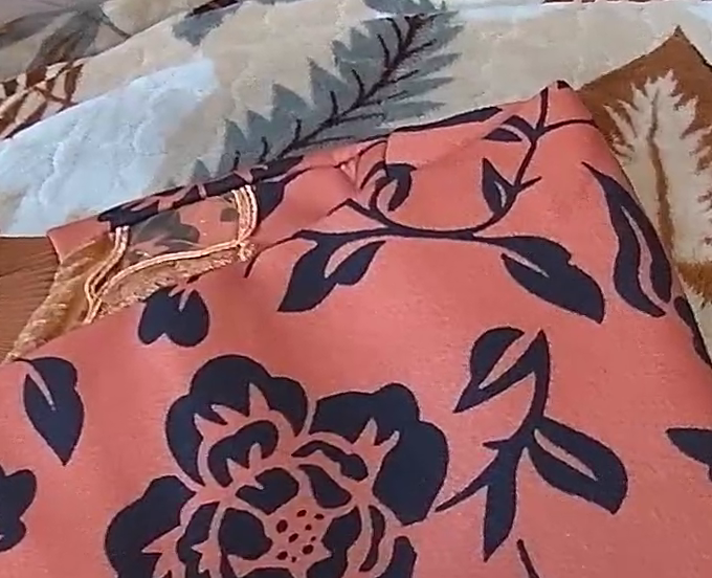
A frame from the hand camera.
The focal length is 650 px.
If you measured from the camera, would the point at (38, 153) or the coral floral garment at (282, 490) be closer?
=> coral floral garment at (282, 490)
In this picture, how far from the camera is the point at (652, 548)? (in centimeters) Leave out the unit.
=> 9.8
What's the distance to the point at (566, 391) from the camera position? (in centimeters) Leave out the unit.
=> 12.4
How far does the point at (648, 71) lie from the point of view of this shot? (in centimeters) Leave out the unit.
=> 24.6
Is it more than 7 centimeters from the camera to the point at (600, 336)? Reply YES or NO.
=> YES.
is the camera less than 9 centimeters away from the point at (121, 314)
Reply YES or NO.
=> NO.
